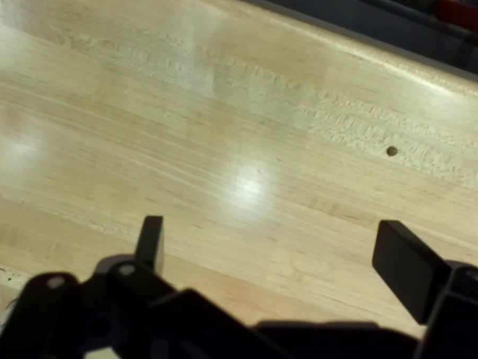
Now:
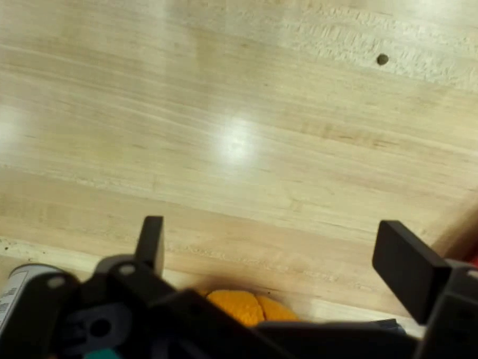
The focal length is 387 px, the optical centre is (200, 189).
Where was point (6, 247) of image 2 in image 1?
[9, 278]
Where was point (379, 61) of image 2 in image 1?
[389, 152]
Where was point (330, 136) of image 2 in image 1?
[336, 214]
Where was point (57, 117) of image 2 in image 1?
[79, 164]
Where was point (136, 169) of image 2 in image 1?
hidden
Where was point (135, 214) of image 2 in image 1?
hidden
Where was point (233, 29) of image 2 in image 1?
[253, 107]
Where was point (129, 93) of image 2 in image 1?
[149, 151]
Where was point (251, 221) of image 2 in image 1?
[252, 284]
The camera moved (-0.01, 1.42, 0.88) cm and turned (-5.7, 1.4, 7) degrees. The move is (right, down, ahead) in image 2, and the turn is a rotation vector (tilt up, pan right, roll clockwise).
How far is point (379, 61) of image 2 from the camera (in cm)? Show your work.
Match in image 1: (389, 152)
Lens distortion: small
With the camera's turn undone = (389, 152) rotated by (5.7, -1.4, -7) degrees = (372, 91)
Shift in y = 91 - 61 = 30 px
Pixels from centre = 91 - 189 = -98 px
Depth = (focal length * move down - pixels from centre * move ahead) / shift = (387 * 1.42 - (-98) * 0.88) / 30 = (549.54 - (-86.24)) / 30 = 635.78 / 30 = 21.2 cm
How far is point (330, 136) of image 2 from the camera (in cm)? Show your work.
Match in image 1: (336, 214)
Lens distortion: small
With the camera's turn undone = (336, 214) rotated by (5.7, -1.4, -7) degrees = (325, 159)
Shift in y = 159 - 136 = 23 px
Pixels from centre = 159 - 189 = -30 px
Depth = (focal length * move down - pixels from centre * move ahead) / shift = (387 * 1.42 - (-30) * 0.88) / 23 = (549.54 - (-26.4)) / 23 = 575.94 / 23 = 25.0 cm
